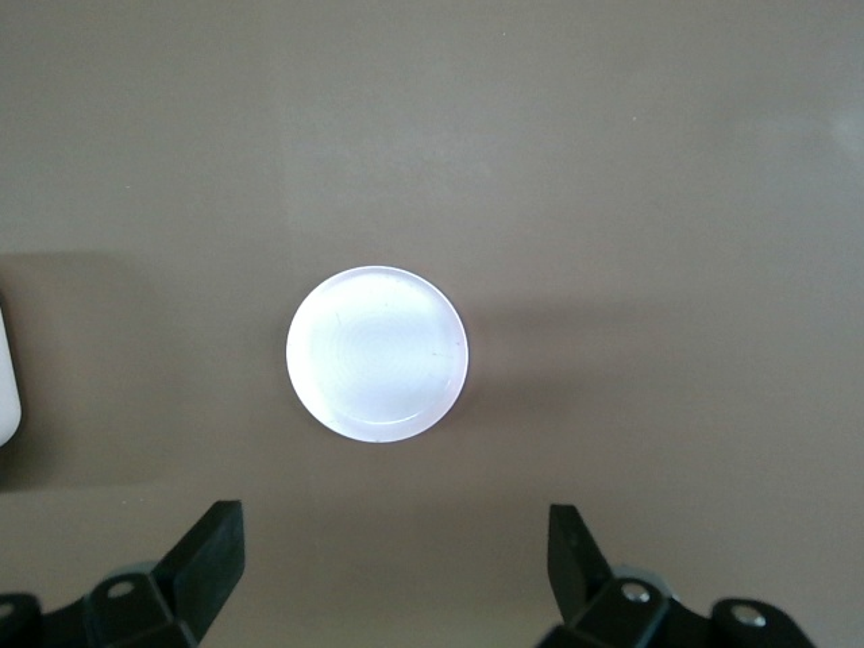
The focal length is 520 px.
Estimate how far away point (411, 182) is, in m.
0.520
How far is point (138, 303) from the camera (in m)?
0.541
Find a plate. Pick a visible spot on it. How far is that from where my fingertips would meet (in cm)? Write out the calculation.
Where the fingertips would meet: at (400, 516), depth ~ 16.4 cm
Plate: at (375, 347), depth ~ 54.7 cm
Forward = object depth - fingertip depth = 54.7 - 16.4 = 38.3 cm
Right of the fingertips ~ -5.1 cm
Down from the fingertips ~ -3.8 cm
Total distance = sqrt(forward**2 + right**2 + down**2) = sqrt(38.3**2 + (-5.1)**2 + (-3.8)**2) = 38.8 cm
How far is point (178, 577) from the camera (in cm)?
11.3
